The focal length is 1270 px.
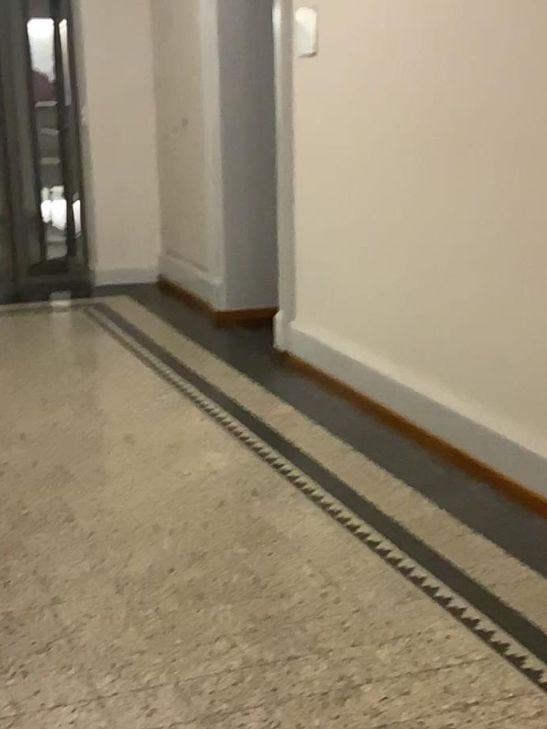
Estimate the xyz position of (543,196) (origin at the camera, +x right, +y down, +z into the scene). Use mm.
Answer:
(911, -565, 4288)

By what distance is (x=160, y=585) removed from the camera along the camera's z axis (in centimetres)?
372

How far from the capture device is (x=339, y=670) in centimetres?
319

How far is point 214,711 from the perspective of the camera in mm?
2997

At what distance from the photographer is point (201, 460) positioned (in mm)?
4837

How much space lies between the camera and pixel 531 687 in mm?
3060

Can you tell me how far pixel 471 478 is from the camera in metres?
4.60

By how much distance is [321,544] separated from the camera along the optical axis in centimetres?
400

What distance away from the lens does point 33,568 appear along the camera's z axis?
386 centimetres

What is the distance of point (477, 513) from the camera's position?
13.8 feet
